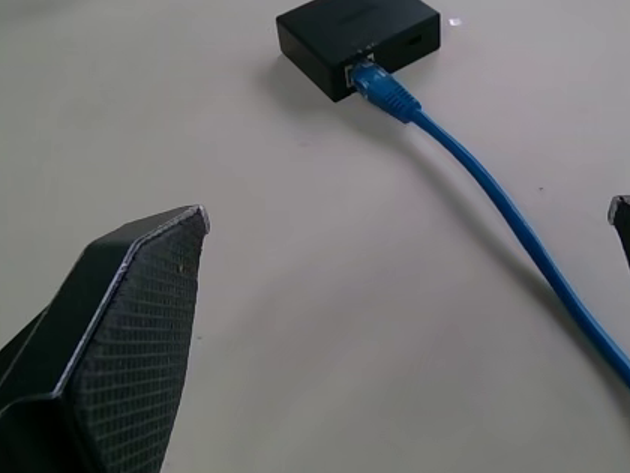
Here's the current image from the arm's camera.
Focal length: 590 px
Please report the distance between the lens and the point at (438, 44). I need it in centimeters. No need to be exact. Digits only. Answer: 25
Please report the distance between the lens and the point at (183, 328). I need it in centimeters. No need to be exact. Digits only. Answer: 9
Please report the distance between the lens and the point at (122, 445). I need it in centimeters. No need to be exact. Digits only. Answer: 7
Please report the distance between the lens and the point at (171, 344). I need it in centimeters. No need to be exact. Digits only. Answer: 9
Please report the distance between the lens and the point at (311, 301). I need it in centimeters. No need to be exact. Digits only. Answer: 19
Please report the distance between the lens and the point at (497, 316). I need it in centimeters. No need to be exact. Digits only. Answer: 17
